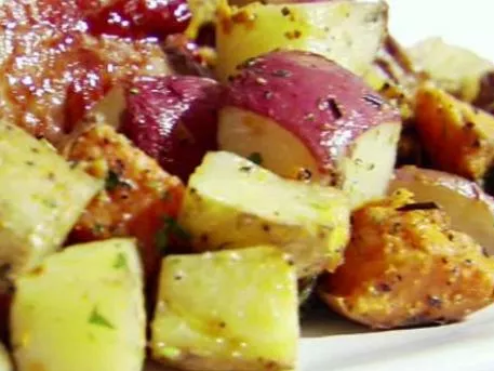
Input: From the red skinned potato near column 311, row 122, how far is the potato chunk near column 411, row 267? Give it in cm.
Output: around 3.3 centimeters
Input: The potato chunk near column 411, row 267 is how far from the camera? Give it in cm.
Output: around 29.1 centimeters
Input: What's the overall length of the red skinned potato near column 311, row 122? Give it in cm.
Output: around 3.5 centimeters
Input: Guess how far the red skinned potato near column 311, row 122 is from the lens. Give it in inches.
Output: around 11.5 inches
